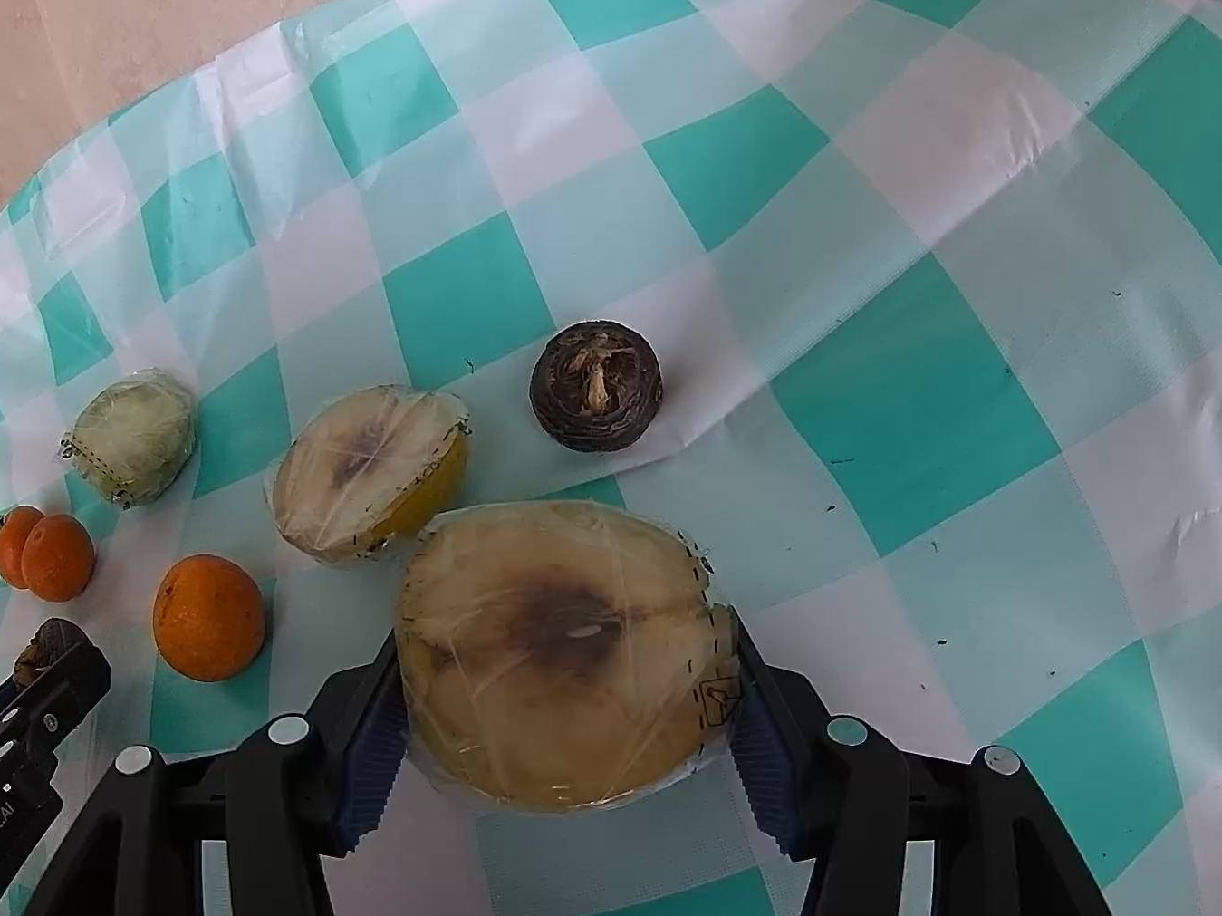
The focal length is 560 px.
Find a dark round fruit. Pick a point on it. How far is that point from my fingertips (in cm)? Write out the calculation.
Where the fingertips would meet: at (571, 636), depth ≈ 12.9 cm
Dark round fruit: at (594, 380), depth ≈ 15.3 cm
Ahead = object depth - fingertip depth = 15.3 - 12.9 = 2.4 cm
Right of the fingertips ≈ 0.7 cm
Down from the fingertips ≈ -6.5 cm
Distance = √(ahead² + right² + down²) = √(2.4² + 0.7² + (-6.5)²) = 7.0 cm
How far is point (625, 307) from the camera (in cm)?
17.8
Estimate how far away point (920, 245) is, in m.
0.101
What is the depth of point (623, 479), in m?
0.162
